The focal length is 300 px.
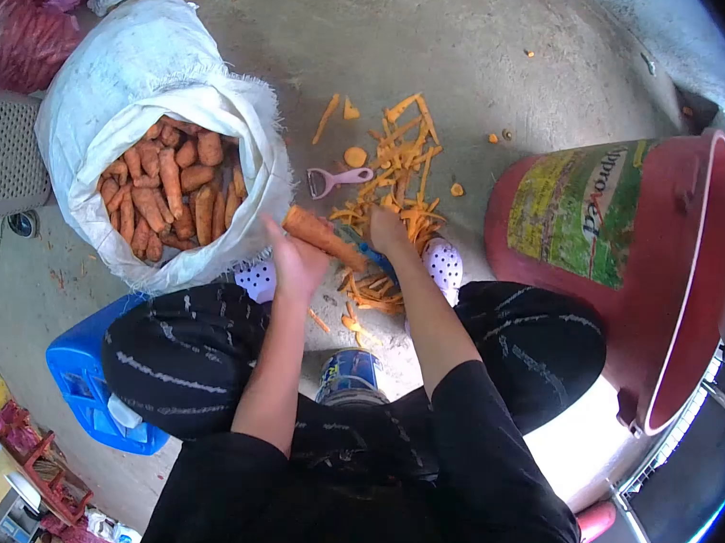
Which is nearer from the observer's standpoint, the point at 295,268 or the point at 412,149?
the point at 295,268

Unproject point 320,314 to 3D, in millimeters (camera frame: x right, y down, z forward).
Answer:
(-99, 101, 684)

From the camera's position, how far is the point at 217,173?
55.7cm

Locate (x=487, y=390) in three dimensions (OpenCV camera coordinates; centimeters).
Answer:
(13.1, 12.2, 26.7)

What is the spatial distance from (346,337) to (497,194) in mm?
493

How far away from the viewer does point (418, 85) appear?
55.5 centimetres

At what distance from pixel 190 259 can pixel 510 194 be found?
2.195 feet

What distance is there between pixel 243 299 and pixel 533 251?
515 mm

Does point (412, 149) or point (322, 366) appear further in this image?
point (322, 366)

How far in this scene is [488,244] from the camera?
0.642 meters

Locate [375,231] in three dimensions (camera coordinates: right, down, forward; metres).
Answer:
(0.022, -0.065, 0.479)

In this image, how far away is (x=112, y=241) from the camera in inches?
17.07

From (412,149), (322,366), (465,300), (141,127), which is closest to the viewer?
(141,127)

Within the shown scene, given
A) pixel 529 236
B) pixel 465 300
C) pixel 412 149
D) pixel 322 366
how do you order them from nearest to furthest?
pixel 529 236, pixel 465 300, pixel 412 149, pixel 322 366

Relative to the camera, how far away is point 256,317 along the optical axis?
0.467 meters

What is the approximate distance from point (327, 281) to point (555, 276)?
1.551 ft

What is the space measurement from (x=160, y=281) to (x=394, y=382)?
23.03 inches

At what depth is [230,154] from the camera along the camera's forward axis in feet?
1.872

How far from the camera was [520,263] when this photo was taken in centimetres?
49.3

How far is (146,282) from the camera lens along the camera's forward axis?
479 millimetres

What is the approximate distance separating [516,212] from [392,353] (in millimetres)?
449

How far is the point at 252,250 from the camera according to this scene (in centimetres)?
55.7

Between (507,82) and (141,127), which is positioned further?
(507,82)
